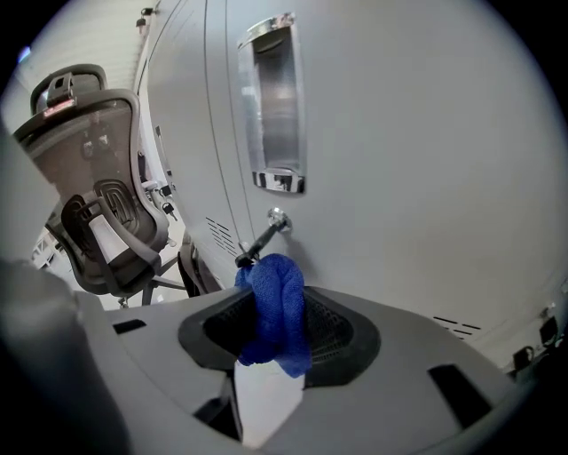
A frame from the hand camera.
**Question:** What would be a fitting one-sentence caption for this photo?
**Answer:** A gripper holds a folded cloth in front of a metal cabinet, with an office chair off to the side.

**Question:** Where along the depth axis is the spot at column 289, row 315, counting from the camera? Answer in cm. Leave out the unit.
**Answer:** 8.0

**Question:** I need to know: is the chrome recessed handle at pixel column 276, row 116 over 10 cm from the camera?
**Answer:** no

**Question:** The spot at column 349, row 249 — depth? Answer in cm. Leave out the unit.
**Answer:** 8.1

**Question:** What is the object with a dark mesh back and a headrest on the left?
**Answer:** It is an office chair.

**Question:** Given the spot at column 184, row 250 and the spot at column 317, row 290, return the one closer to the camera.
**Answer:** spot at column 317, row 290

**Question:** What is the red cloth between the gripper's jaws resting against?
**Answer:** The cloth is blue, not red.

